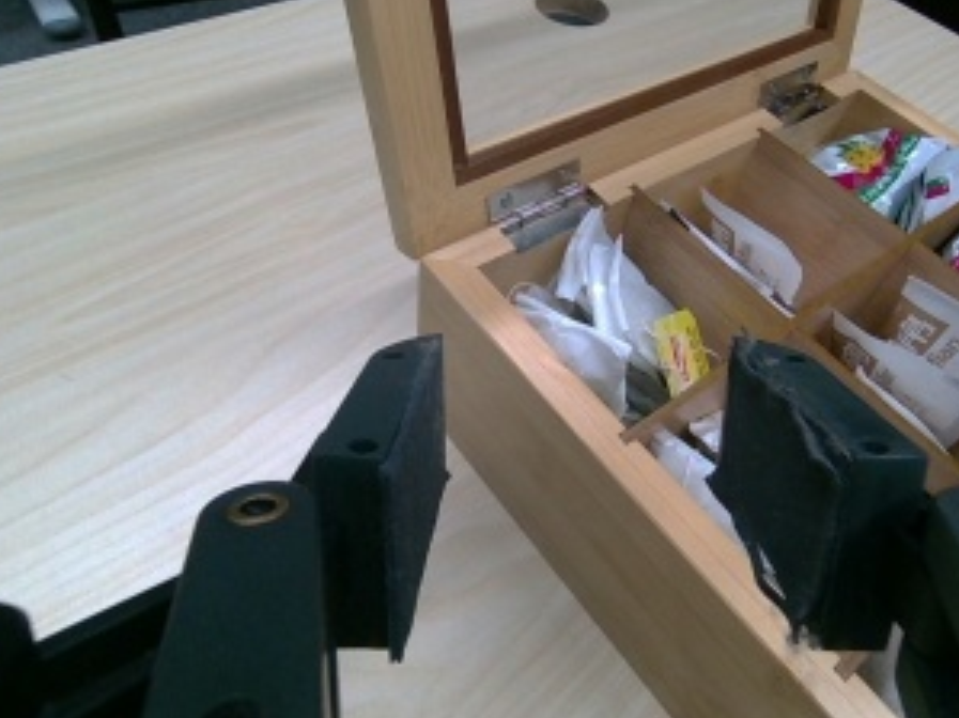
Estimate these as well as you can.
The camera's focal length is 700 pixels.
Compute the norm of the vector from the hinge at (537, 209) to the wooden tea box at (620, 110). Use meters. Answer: approx. 0.048 meters
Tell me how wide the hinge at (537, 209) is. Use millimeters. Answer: approx. 18 millimeters
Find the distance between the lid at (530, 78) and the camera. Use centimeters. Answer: approx. 21.4 centimeters
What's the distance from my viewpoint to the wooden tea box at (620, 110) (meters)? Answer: approx. 0.236 meters
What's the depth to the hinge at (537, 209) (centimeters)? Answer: approx. 22.4 centimeters
